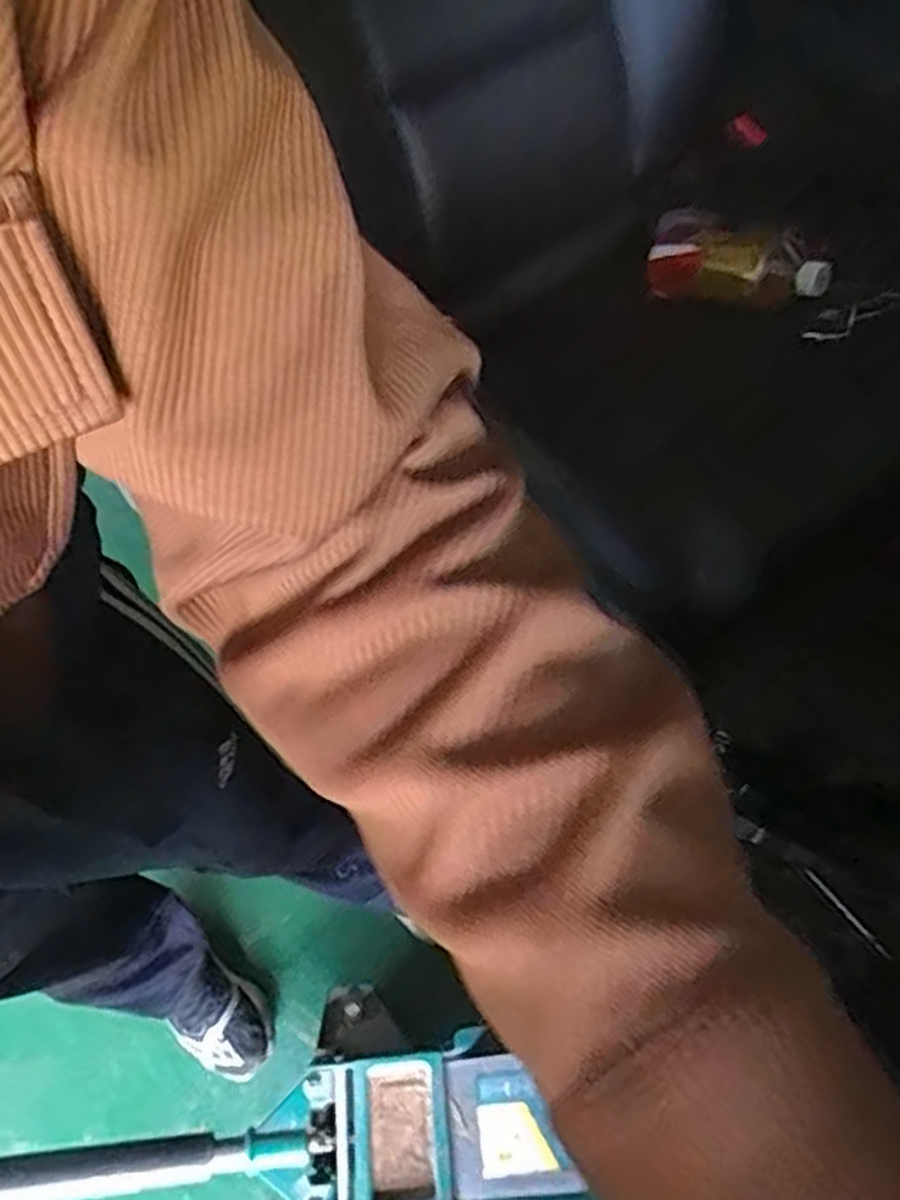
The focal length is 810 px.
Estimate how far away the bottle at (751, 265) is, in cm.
81.7
